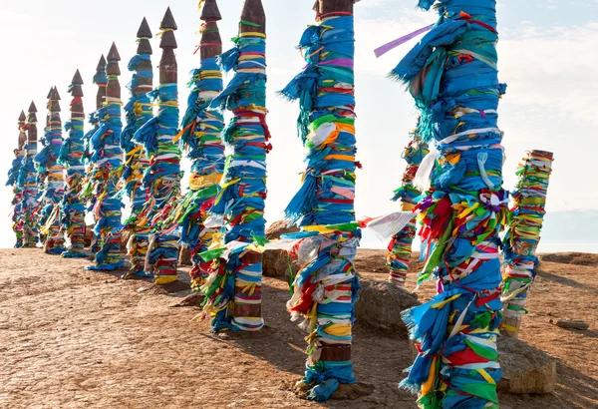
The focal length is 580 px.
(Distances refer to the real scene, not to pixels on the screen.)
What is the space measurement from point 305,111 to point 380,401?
9.79ft

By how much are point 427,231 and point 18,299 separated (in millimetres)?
9605

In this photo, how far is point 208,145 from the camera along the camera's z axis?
31.8ft

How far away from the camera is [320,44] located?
599 cm

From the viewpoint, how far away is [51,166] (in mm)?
20344

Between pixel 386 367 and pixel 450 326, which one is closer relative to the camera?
pixel 450 326

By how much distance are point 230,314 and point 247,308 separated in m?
0.31

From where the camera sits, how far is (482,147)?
13.2 feet

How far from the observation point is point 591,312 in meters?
11.7

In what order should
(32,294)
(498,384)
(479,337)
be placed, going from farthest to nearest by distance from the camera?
(32,294) > (498,384) > (479,337)

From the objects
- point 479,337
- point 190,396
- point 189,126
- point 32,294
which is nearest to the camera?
point 479,337

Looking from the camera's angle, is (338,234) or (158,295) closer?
(338,234)

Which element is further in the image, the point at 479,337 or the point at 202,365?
the point at 202,365

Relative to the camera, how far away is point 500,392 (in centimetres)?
680

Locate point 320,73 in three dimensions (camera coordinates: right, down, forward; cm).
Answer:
(22, -133, 593)

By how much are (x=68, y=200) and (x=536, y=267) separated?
43.7 ft

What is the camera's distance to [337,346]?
5.71 metres

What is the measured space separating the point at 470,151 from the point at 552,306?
30.7 feet

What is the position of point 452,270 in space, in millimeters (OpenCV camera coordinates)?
(1061, 457, 4023)

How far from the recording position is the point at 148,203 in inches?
485

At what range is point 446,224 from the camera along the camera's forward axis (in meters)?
4.05

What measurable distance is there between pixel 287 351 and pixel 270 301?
2.56 meters

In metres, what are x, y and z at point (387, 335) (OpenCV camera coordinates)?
(1.30, 1.93, 8.59)
